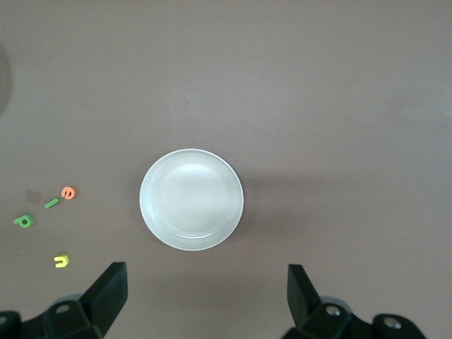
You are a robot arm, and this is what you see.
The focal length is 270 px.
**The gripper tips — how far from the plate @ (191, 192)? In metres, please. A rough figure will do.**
0.38 meters

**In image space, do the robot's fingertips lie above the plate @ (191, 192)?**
no

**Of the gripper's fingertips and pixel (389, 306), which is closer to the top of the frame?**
the gripper's fingertips

